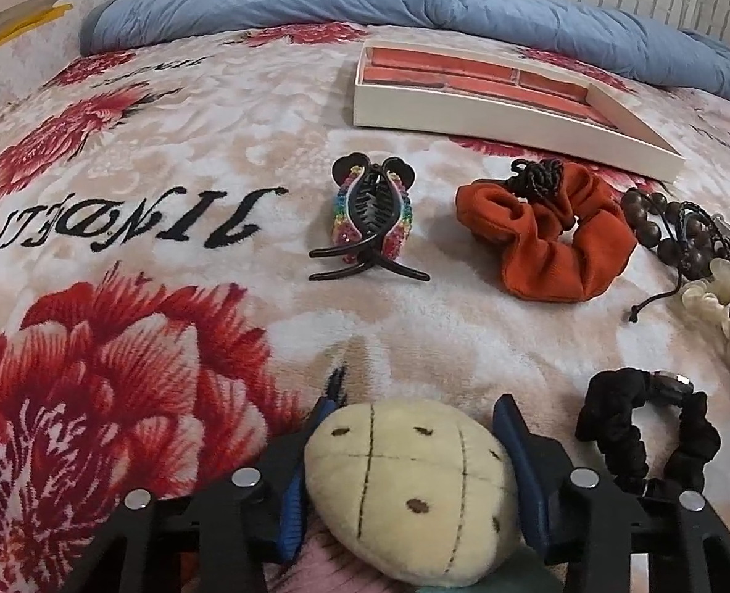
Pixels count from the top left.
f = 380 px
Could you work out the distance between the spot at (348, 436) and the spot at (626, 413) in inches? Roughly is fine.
About 4 inches.
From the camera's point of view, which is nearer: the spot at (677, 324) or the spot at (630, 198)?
The spot at (677, 324) is nearer.
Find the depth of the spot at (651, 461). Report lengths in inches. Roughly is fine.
Estimated at 4 inches.
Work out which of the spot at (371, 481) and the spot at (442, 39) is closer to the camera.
That's the spot at (371, 481).
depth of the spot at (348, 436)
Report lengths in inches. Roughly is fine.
About 3 inches.
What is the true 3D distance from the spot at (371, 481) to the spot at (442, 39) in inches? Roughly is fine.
31 inches or so.
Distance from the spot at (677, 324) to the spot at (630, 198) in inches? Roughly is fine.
About 5 inches apart.
